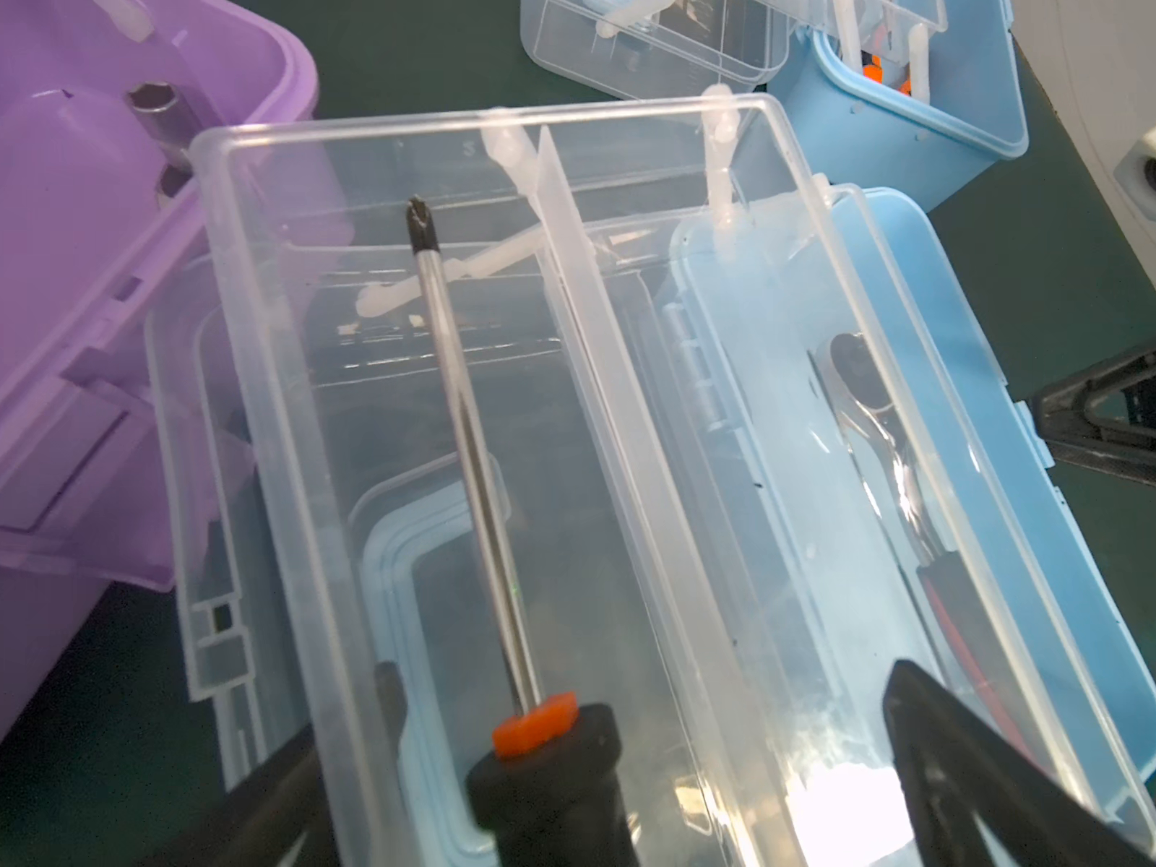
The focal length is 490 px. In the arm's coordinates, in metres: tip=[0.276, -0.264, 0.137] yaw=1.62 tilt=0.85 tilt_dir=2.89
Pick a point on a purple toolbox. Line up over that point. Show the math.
Purple toolbox: at (75, 233)
Going straight down, the gripper lands at: (647, 698)
Offset right in the image ≈ -0.199 m
Offset up in the image ≈ 0.147 m
Image right, in the arm's axes = (cos(yaw), sin(yaw)) = (cos(1.62), sin(1.62)) = (-0.049, 0.999)
Image up, in the arm's axes = (-sin(yaw), cos(yaw)) = (-0.999, -0.049)
Move = offset right · image right + offset up · image up = -0.199 · (-0.049, 0.999) + 0.147 · (-0.999, -0.049) = (-0.137, -0.206) m
New position = tip + move = (0.276, -0.264) + (-0.137, -0.206) = (0.139, -0.470) m
Distance to move = √((-0.137)² + (-0.206)²) = 0.247 m
Lined up before the move (within 0.02 m)? 0.247 ≥ 0.02, so no
